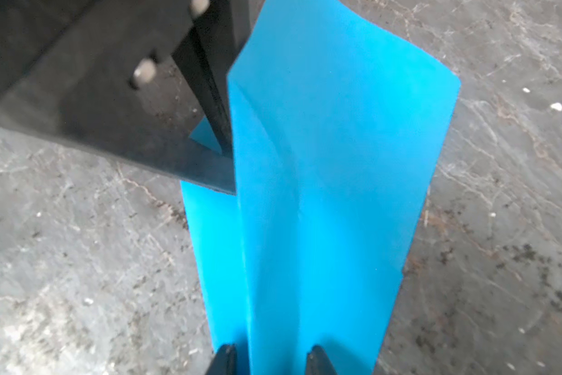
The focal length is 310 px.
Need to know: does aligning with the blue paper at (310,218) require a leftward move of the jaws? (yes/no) No
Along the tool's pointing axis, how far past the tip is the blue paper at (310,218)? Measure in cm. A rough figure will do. 4 centimetres
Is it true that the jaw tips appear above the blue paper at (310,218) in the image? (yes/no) No
